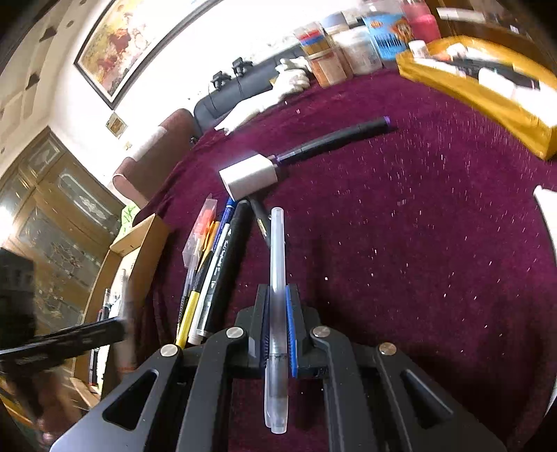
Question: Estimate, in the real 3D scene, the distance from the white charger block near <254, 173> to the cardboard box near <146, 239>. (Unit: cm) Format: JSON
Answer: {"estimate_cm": 17.9}

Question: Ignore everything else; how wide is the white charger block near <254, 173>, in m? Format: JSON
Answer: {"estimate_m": 0.058}

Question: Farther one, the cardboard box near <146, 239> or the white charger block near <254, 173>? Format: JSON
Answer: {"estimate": "cardboard box"}

